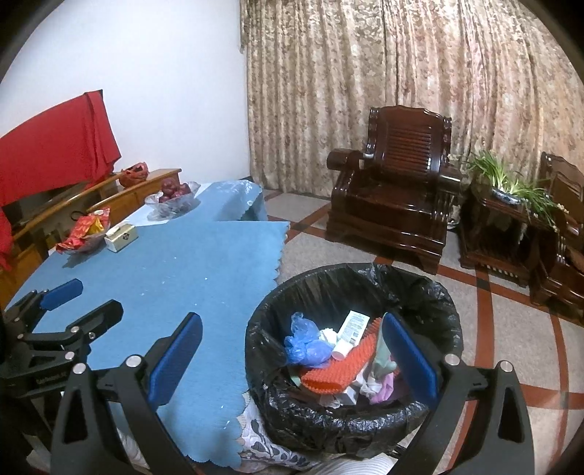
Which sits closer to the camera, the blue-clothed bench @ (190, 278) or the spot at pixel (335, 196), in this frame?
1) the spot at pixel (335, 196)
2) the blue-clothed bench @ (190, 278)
2
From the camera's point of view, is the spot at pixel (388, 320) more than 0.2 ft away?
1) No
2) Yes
2
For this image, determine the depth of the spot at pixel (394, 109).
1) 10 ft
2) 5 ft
2
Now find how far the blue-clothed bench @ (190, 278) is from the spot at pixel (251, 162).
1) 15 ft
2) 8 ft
2
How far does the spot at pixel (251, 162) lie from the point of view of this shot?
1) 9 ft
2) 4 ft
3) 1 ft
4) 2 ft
1
